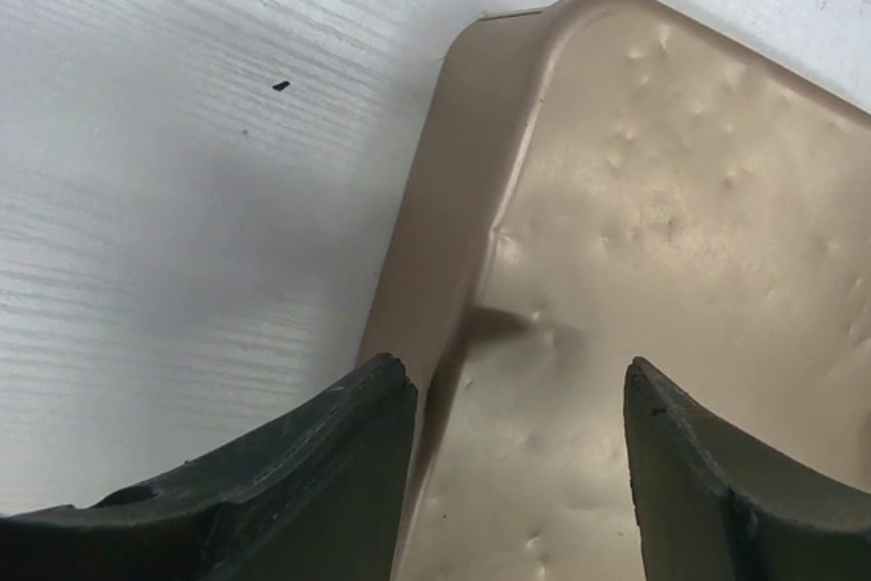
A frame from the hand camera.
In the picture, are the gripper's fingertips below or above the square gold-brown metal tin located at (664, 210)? below
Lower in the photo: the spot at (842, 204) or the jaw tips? the jaw tips
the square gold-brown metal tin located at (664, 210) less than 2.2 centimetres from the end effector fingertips no
